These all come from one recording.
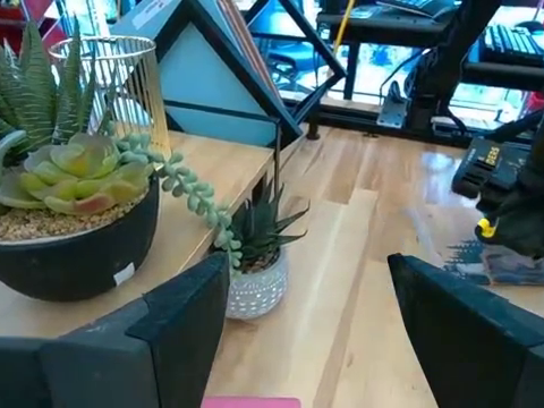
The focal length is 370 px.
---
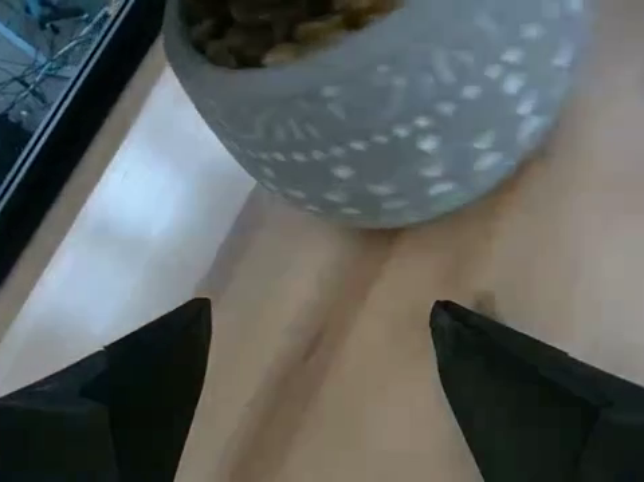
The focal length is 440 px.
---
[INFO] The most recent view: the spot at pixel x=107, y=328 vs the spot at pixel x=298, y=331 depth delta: 4.6 cm
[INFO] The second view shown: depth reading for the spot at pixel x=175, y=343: 7.8 cm
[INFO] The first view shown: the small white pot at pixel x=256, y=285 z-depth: 36.1 cm
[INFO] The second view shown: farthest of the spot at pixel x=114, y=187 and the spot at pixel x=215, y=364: The spot at pixel x=114, y=187
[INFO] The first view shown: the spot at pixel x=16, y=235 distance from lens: 16.9 cm
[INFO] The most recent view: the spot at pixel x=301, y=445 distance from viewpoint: 13.3 cm
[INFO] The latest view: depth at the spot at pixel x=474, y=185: 11.7 cm
